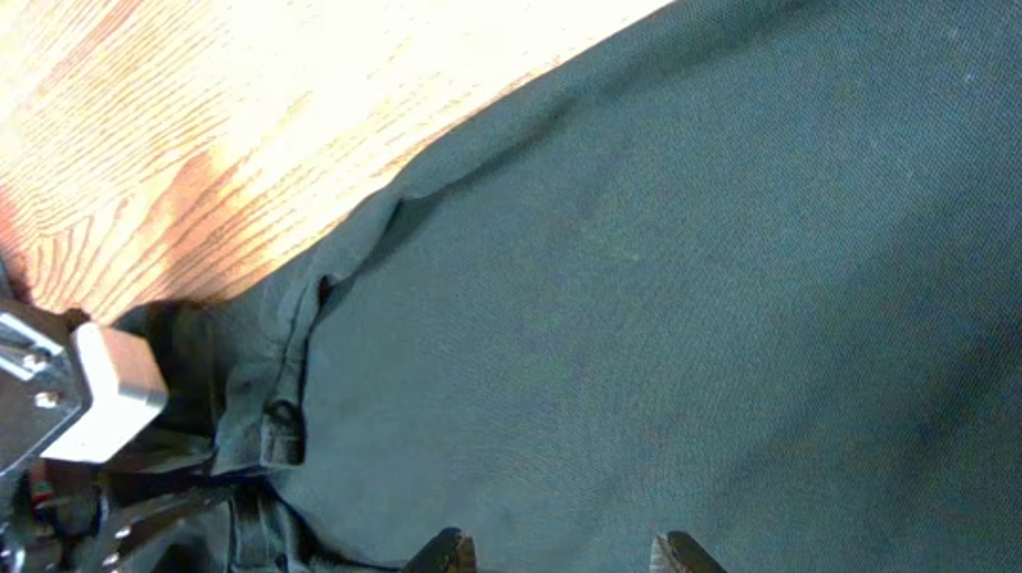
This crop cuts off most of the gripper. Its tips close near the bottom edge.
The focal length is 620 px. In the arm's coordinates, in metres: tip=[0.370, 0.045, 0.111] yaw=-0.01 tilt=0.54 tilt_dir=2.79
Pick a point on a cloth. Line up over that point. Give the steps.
Cloth: at (756, 284)
Where the gripper would land: (747, 365)
Offset right in the image ≈ 0.001 m
Offset up in the image ≈ 0.027 m
Image right, in the arm's axes = (cos(yaw), sin(yaw)) = (cos(-0.01), sin(-0.01)) = (1.000, -0.010)
Image up, in the arm's axes = (-sin(yaw), cos(yaw)) = (0.010, 1.000)
Move = offset right × image right + offset up × image up = 0.001 × (1.000, -0.010) + 0.027 × (0.010, 1.000) = (0.001, 0.027) m
Goal = tip + move = (0.370, 0.045) + (0.001, 0.027) = (0.371, 0.072) m
Distance to move = √(0.001² + 0.027²) = 0.027 m
Lined up to begin with (within 0.02 m)? 0.027 ≥ 0.02, so no
